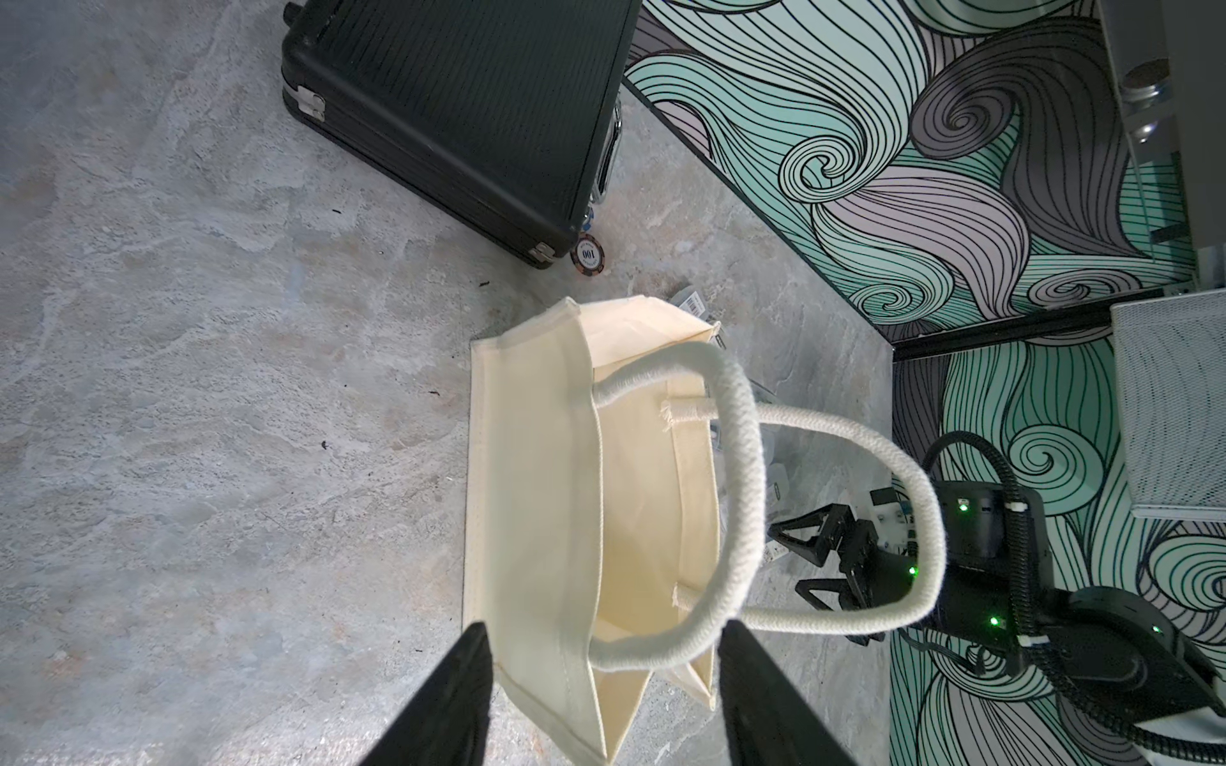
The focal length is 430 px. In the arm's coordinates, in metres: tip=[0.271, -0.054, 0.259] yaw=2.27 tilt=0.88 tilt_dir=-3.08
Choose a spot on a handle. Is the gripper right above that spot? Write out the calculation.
Handle: pixel (747, 503)
Where the gripper would land: (393, 530)
Gap right in the image: about 0.049 m
Gap up in the image: about 0.026 m
Image right, in the arm's axes = (cos(yaw), sin(yaw)) = (cos(2.27), sin(2.27)) = (-0.644, 0.765)
Image up, in the arm's axes = (-sin(yaw), cos(yaw)) = (-0.765, -0.644)
Move = gap right * image right + gap up * image up = 0.049 * (-0.644, 0.765) + 0.026 * (-0.765, -0.644) = (-0.051, 0.021) m
Goal = tip + move = (0.271, -0.054) + (-0.051, 0.021) = (0.220, -0.033) m
Distance to move = sqrt((-0.051)^2 + 0.021^2) = 0.055 m
Lined up (within 0.02 m)? 0.055 >= 0.02, so no
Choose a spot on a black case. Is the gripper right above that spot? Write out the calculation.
Black case: pixel (466, 94)
Where the gripper would land: (393, 530)
Gap right in the image: about 0.012 m
Gap up in the image: about 0.291 m
Image right, in the arm's axes = (cos(yaw), sin(yaw)) = (cos(2.27), sin(2.27)) = (-0.644, 0.765)
Image up, in the arm's axes = (-sin(yaw), cos(yaw)) = (-0.765, -0.644)
Move = gap right * image right + gap up * image up = 0.012 * (-0.644, 0.765) + 0.291 * (-0.765, -0.644) = (-0.230, -0.178) m
Goal = tip + move = (0.271, -0.054) + (-0.230, -0.178) = (0.041, -0.232) m
Distance to move = sqrt((-0.230)^2 + (-0.178)^2) = 0.291 m
Lined up (within 0.02 m)? 0.291 >= 0.02, so no
